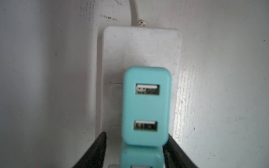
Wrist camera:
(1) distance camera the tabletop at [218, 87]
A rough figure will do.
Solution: About 12cm
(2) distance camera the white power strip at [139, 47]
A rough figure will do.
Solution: About 9cm
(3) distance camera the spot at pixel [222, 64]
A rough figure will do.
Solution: About 12cm
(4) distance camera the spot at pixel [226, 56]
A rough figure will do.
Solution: About 12cm
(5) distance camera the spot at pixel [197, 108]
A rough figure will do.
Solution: About 13cm
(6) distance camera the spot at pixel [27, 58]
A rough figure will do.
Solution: About 13cm
